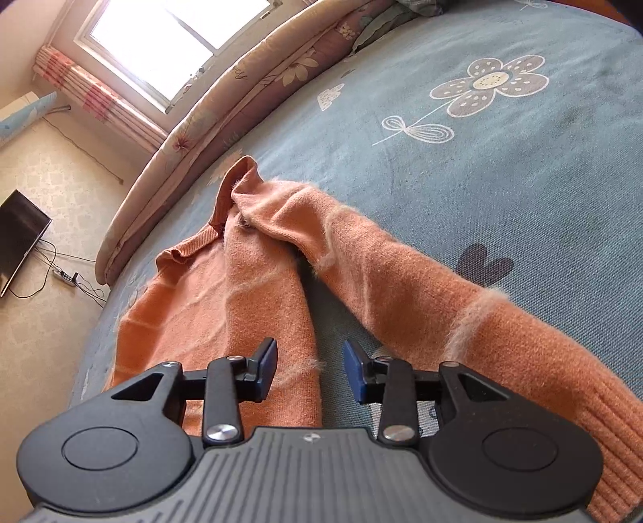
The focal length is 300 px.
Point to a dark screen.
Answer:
(20, 237)

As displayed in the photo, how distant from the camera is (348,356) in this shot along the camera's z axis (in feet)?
0.396

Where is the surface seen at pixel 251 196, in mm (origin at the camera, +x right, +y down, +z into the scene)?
(-73, -98, 353)

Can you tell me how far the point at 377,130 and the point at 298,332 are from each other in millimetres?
272

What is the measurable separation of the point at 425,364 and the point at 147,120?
2.876 meters

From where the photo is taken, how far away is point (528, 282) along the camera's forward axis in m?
0.135

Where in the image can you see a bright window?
(173, 40)

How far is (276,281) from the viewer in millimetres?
251

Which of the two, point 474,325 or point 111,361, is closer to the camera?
point 474,325

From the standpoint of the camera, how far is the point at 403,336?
15.8 centimetres

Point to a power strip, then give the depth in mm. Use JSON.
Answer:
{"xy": [64, 278], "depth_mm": 1581}

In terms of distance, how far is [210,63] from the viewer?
6.348 ft

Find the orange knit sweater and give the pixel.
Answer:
(225, 306)

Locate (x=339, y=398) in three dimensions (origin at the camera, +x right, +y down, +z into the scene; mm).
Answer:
(19, 81, 188)

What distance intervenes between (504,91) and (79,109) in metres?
3.305

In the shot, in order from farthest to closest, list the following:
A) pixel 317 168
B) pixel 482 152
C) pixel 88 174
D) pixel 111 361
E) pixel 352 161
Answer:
1. pixel 88 174
2. pixel 111 361
3. pixel 317 168
4. pixel 352 161
5. pixel 482 152

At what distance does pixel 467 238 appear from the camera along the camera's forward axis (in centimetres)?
18.0

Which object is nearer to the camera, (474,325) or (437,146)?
(474,325)

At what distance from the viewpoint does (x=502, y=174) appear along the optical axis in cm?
18.0

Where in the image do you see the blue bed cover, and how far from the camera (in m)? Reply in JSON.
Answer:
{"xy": [502, 169], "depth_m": 0.182}

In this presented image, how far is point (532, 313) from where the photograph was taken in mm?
127

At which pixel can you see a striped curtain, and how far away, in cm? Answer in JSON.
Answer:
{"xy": [97, 97], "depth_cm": 181.2}

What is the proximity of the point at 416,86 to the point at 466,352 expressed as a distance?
1.260 ft
